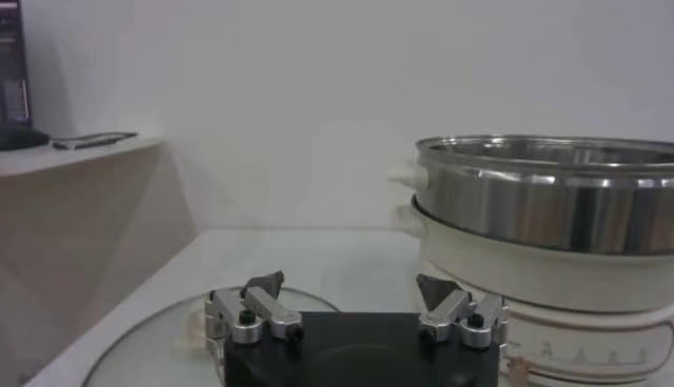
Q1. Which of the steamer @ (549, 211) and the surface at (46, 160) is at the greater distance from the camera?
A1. The surface at (46, 160).

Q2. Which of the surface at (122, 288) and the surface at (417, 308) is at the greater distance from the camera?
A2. The surface at (122, 288).

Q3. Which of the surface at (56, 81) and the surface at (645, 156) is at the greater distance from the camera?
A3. The surface at (56, 81).

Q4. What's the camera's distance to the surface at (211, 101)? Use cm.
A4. Around 70.9 centimetres.

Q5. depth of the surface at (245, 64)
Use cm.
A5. Around 68.9 centimetres.

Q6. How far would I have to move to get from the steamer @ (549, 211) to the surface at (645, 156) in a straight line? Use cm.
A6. Around 23.9 centimetres.

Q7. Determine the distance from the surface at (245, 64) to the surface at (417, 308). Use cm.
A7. Around 55.2 centimetres.

